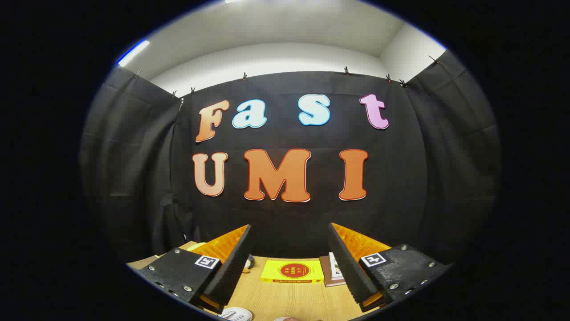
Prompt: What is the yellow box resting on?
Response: The wooden table

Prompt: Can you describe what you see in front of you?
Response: I see my two gripper fingers over a wooden table with a few items on it, facing a black curtain that carries large colourful letters spelling "Fast UMI".

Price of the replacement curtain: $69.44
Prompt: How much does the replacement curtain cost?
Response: The replacement curtain costs $69.44.

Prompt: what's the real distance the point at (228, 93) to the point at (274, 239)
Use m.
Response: 1.317 m.

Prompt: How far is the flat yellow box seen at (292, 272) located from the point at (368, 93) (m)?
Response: 1.340 m.

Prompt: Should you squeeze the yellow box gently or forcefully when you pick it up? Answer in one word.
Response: Gently

